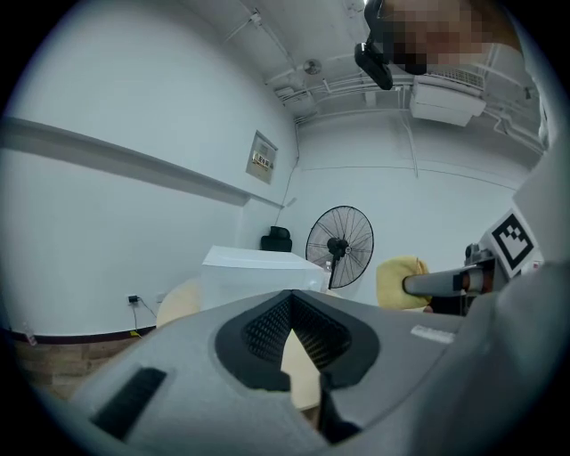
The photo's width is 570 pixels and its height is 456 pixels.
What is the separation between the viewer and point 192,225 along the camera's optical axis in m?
1.109

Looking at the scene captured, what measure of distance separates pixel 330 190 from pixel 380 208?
2.292 ft

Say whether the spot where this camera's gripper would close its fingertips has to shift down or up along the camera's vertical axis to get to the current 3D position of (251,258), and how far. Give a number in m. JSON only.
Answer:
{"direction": "down", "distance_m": 0.073}

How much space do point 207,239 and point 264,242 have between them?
0.689 m

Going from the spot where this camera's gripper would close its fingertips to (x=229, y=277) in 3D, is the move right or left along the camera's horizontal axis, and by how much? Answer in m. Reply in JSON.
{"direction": "left", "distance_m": 0.185}

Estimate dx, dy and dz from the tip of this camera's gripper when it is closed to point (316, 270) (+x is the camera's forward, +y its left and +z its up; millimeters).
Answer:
(418, -111, -122)

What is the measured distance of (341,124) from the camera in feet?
5.666

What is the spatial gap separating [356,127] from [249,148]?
1.604 metres

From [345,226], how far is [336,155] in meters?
1.188

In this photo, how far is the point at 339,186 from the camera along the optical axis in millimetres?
1726

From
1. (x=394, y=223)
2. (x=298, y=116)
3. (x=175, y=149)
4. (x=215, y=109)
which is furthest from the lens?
(x=298, y=116)

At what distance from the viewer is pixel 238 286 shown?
0.391 meters

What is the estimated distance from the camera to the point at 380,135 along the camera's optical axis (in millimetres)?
1453

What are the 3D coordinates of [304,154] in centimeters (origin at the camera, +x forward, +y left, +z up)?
(203.9, -27.6, 119.9)

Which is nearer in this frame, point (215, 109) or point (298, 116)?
point (215, 109)

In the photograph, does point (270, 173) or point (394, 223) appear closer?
point (394, 223)

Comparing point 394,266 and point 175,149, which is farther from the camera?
point 175,149

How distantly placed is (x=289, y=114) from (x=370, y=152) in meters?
1.401

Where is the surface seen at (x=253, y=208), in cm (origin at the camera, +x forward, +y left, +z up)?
(160.4, 41.4, 22.8)

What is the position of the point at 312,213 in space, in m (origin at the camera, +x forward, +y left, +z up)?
(1.896, -0.355, 0.203)

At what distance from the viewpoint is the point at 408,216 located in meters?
1.279

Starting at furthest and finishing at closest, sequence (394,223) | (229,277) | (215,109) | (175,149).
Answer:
(394,223), (215,109), (175,149), (229,277)

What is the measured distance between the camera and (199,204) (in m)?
1.135

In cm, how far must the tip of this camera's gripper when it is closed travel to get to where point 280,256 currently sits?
55.6

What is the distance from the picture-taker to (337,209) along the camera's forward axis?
123.1 centimetres

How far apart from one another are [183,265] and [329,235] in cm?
144.6

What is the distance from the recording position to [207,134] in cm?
92.9
